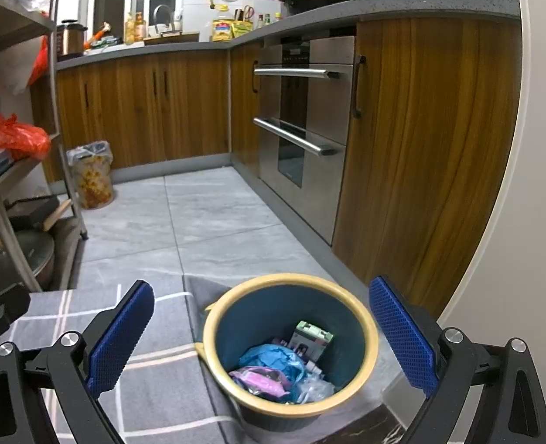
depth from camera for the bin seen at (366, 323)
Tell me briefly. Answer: 0.386 meters.
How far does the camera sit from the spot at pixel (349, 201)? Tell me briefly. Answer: Depth: 0.691 meters.
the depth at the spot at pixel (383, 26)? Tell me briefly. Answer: 0.418 meters from the camera.
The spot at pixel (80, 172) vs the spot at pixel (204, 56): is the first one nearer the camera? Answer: yep
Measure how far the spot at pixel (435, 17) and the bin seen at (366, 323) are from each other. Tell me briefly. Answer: Looks like 0.541 meters.
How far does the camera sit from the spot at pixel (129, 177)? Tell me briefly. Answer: I'd estimate 1.454 meters.
